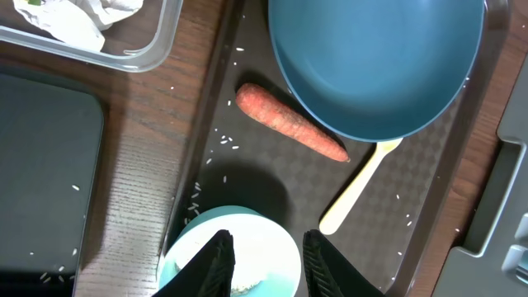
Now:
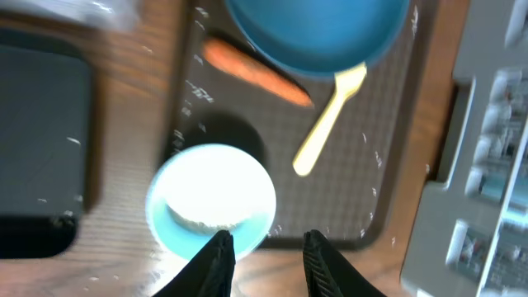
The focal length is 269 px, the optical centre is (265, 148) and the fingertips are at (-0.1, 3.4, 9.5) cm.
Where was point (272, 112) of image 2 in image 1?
[304, 165]
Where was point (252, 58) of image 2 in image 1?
[289, 109]
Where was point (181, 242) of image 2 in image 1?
out of view
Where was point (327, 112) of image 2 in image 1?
[364, 170]
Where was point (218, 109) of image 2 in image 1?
[243, 159]
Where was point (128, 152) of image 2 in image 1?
[136, 200]
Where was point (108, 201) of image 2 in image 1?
[107, 255]
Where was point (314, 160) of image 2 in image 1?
[342, 219]
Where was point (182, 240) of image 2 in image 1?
out of view
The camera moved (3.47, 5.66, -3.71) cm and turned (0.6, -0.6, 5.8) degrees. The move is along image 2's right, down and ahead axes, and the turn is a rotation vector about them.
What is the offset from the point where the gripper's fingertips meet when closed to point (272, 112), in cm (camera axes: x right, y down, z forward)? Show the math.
Same point in image 1: (304, 165)
Lens distortion: small
With the camera's turn undone = (304, 165) rotated by (-0.6, 0.6, -5.8) degrees = (309, 164)
Disparity in y = 164 - 112 = 52 px
Pixels from centre = 164 - 148 = 16 px
Depth = (focal length × move down - pixels from centre × move ahead) / disparity = (269 × 5.66 - 16 × (-3.71)) / 52 = (1522.54 - (-59.36)) / 52 = 1581.9 / 52 = 30.4 cm
Right of the camera = (x - centre x) × depth / focal length = (272 - 265) × 30.4 / 269 = 0.8 cm
Down from the camera = (y - centre y) × depth / focal length = (112 - 148) × 30.4 / 269 = -4.1 cm
Offset = (right, down, depth) - fingertips = (0.8, -4.1, 30.4) - (-0.1, 3.4, 9.5) = (0.9, -7.5, 20.9) cm
Between the fingers? no
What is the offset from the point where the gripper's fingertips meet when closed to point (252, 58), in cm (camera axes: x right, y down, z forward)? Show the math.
Same point in image 1: (289, 109)
Lens distortion: small
With the camera's turn undone = (289, 109) rotated by (-0.6, 0.6, -5.8) degrees = (288, 109)
Disparity in y = 109 - 58 = 51 px
Pixels from centre = 109 - 148 = -39 px
Depth = (focal length × move down - pixels from centre × move ahead) / disparity = (269 × 5.66 - (-39) × (-3.71)) / 51 = (1522.54 - 144.69) / 51 = 1377.85 / 51 = 27.0 cm
Right of the camera = (x - centre x) × depth / focal length = (252 - 265) × 27.0 / 269 = -1.3 cm
Down from the camera = (y - centre y) × depth / focal length = (58 - 148) × 27.0 / 269 = -9.0 cm
Offset = (right, down, depth) - fingertips = (-1.3, -9.0, 27.0) - (-0.1, 3.4, 9.5) = (-1.2, -12.4, 17.5) cm
Between the fingers? no
